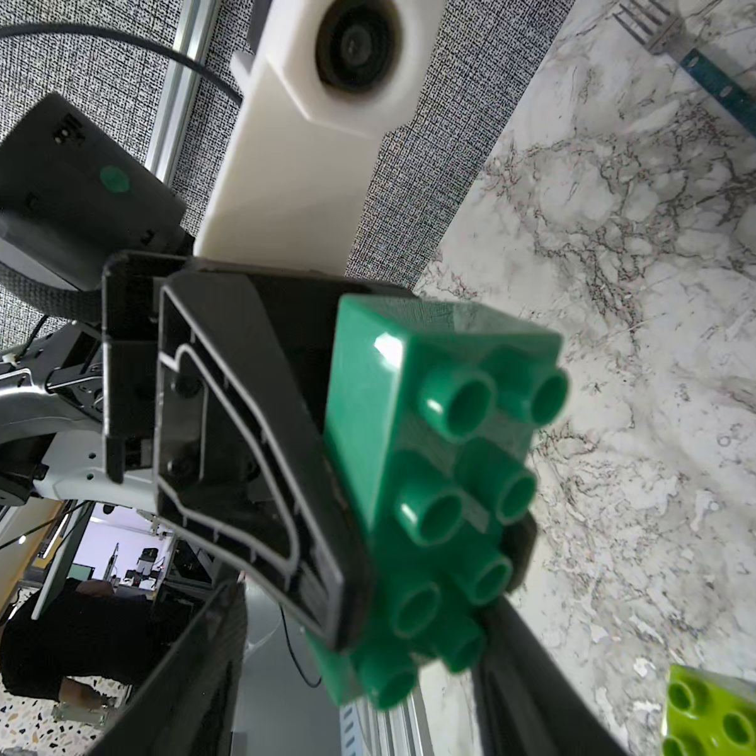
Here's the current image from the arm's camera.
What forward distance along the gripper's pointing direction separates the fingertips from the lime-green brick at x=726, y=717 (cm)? approx. 1.2 cm
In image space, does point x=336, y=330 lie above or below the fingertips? above
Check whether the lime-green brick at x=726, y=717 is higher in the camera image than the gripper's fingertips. no
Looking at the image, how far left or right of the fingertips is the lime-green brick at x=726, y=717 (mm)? right 118 mm
